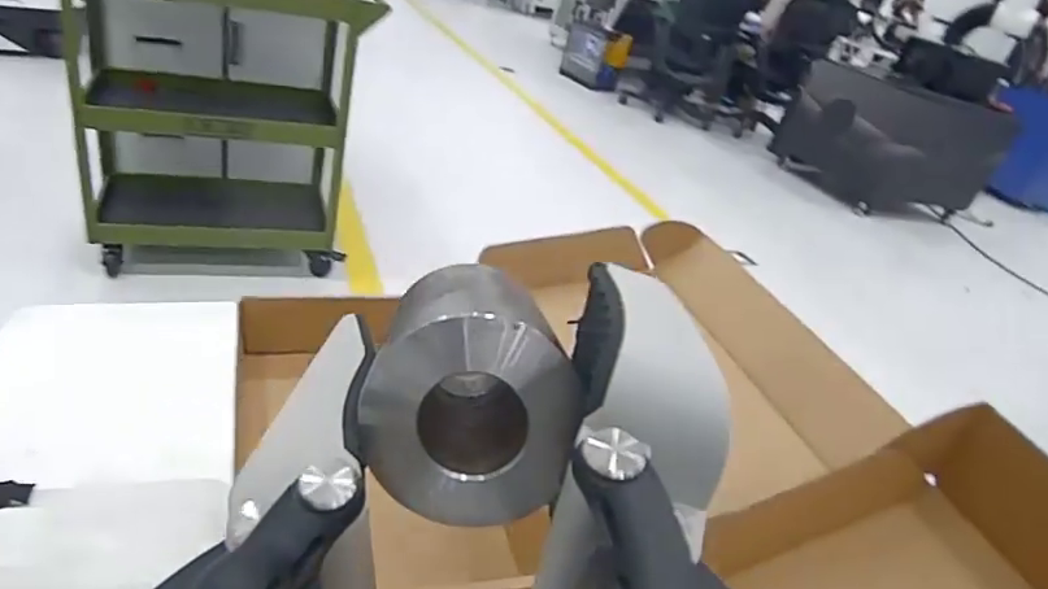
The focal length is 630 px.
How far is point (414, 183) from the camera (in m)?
2.46
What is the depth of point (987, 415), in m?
0.30
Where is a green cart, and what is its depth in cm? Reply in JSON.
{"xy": [209, 129], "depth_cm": 151.9}
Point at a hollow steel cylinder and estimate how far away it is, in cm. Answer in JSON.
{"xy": [469, 418], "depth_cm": 11.1}
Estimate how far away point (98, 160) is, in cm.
188.0
